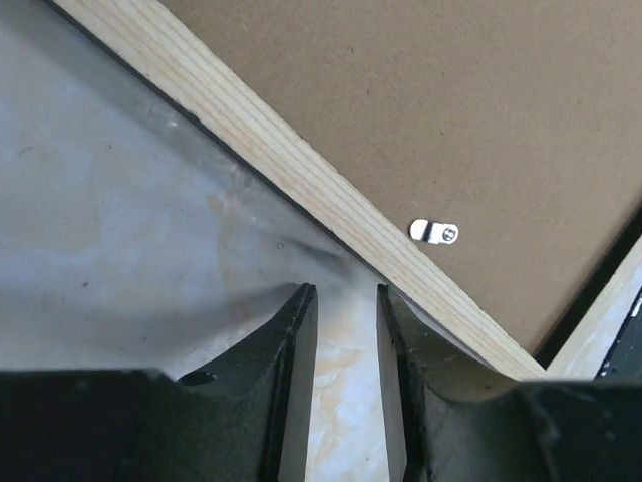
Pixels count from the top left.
camera depth of the point at x=171, y=299 - 5.3 in
distance from camera to the point at x=149, y=377 - 1.4 in
the point at x=328, y=236 distance from lens - 6.0 in
